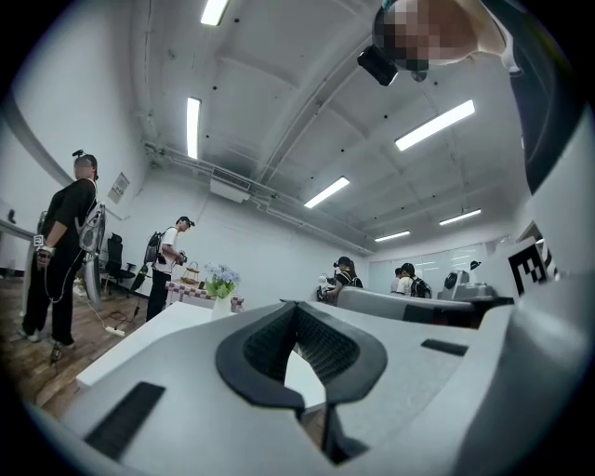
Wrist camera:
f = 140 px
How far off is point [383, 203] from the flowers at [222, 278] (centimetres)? Around 469.1cm.
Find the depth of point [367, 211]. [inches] I'd estimate 174.5in.
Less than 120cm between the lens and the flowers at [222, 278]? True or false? true
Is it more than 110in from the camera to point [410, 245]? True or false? true
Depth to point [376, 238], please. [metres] Maybe 4.614m.
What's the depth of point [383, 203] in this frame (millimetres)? Somewhere near 3902mm.
